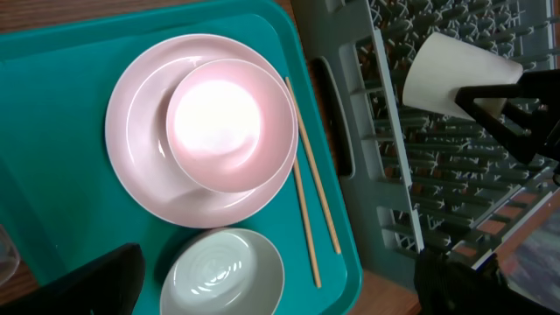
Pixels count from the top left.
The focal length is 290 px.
### How far is it, along the gripper's heading, from the fingertips to the white cup at pixel (453, 66)?
(1) 8 in
(2) 5 in
(3) 13 in
(4) 3 in
(1)

### How much should the claw move across and up or down to aim at the white cup at pixel (453, 66)?
(1) right: 6 in, down: 1 in
(2) right: 6 in, up: 1 in
(3) left: 6 in, up: 1 in
(4) left: 6 in, down: 1 in
(2)

### Are the gripper fingertips closer than 20 in to the pale pink plate at pixel (193, 206)?
(1) Yes
(2) No
(1)

